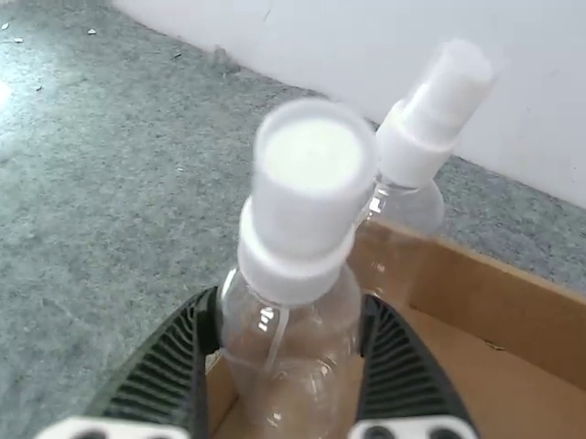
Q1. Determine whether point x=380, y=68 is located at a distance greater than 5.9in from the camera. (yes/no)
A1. yes

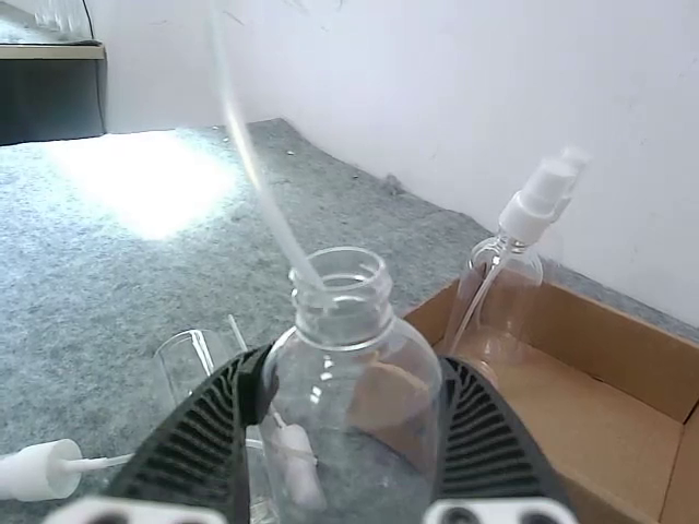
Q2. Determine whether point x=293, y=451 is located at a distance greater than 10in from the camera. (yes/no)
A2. no

